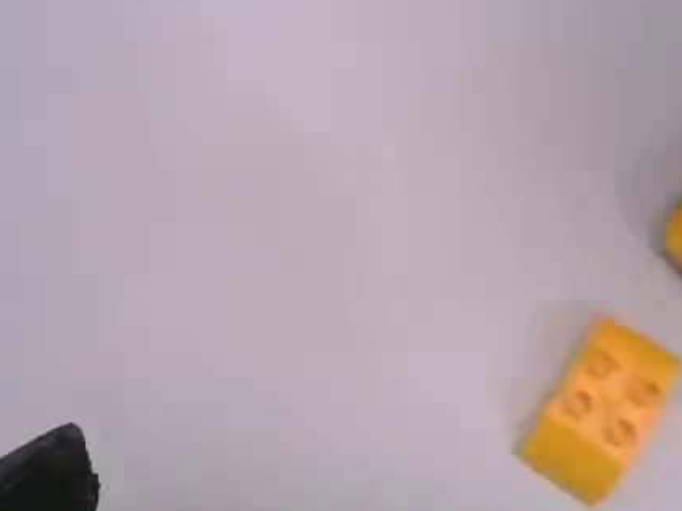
(1) How far is pixel x=386, y=231 from where the picture was taken? Roughly is fine. Tell me briefly.
Solution: Somewhere near 26 centimeters.
(2) Depth of pixel x=213, y=431 from the viewer? Roughly is fine. Answer in a sentence.
Solution: I'd say 25 centimeters.
(3) I'd like the distance from the camera to pixel x=560, y=266. Roughly is fine. Tell me briefly.
Solution: Estimated at 25 centimeters.
(4) In this picture, how far from the camera is pixel x=595, y=395? Roughly is fine. Answer in a sentence.
Solution: It's roughly 21 centimeters from the lens.
(5) How far is pixel x=495, y=323 from where the picture was taken? Roughly is fine. Answer in a sentence.
Solution: It's roughly 24 centimeters from the lens.
